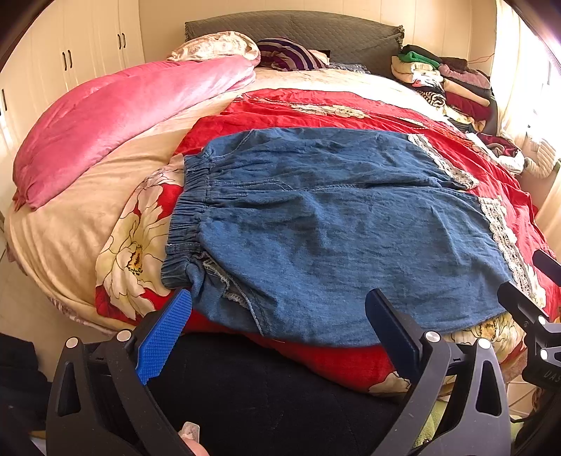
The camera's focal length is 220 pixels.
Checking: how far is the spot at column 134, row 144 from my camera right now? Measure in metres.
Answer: 0.409 metres
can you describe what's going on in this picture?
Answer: it's a bedroom seen from a camera on a gripper, with black and blue gripper parts in the foreground. a bed with a grey headboard is covered in layers of fabric, including a long pink piece along one side. a stack of folded cloths sits near the far corner, and there are cream cabinets in the background.
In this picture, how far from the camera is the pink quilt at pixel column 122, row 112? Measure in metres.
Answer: 0.394 metres
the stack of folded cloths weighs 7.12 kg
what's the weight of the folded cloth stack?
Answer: 7.12 kg
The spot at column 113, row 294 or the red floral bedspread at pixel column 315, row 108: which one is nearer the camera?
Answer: The spot at column 113, row 294
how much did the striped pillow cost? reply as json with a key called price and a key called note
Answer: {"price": null, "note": "can't tell the price from the photo"}
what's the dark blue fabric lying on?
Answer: the dark blue fabric is lying on a red floral cover on the bed.
